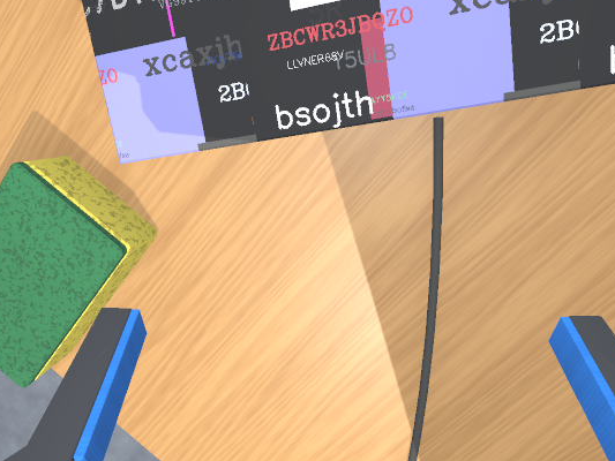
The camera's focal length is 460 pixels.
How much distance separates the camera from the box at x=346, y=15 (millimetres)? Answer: 169
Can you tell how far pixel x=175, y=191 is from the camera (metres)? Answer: 0.244
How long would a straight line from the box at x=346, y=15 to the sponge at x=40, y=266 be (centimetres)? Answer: 18.2
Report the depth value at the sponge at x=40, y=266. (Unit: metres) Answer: 0.221
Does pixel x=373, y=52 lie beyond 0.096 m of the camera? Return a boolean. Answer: True
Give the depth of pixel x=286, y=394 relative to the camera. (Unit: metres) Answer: 0.266
